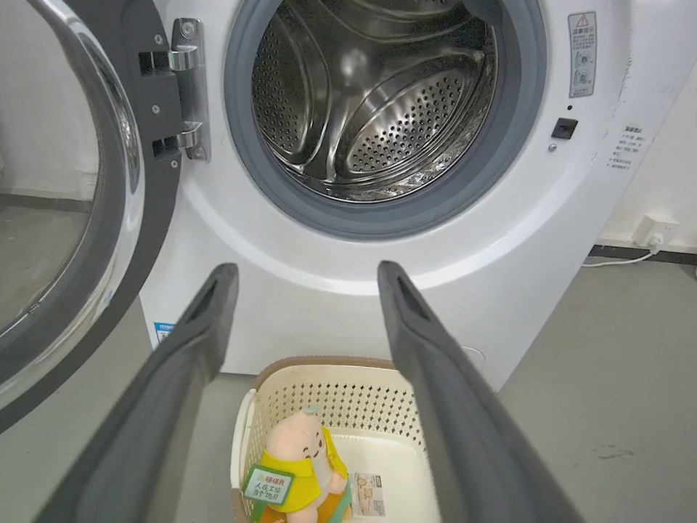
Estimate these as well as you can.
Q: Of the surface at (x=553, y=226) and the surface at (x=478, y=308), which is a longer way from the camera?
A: Looks like the surface at (x=478, y=308).
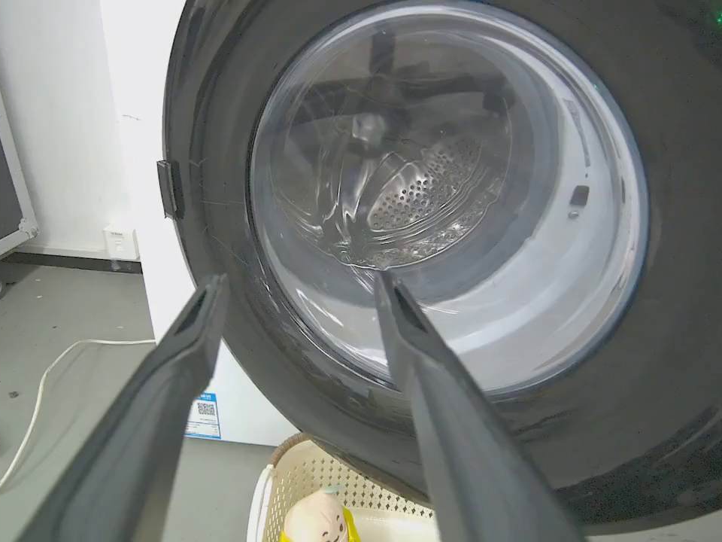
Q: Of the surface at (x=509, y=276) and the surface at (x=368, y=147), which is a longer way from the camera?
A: Looks like the surface at (x=509, y=276).
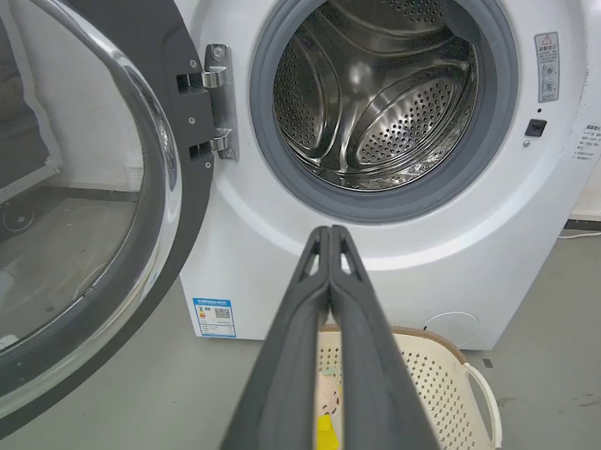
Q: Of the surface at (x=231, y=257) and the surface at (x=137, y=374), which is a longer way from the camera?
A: Looks like the surface at (x=137, y=374).
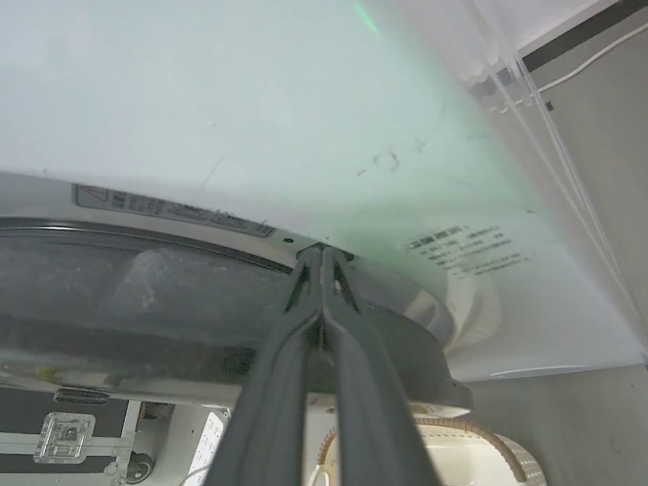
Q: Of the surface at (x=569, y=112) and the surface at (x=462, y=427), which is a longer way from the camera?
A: Looks like the surface at (x=569, y=112).
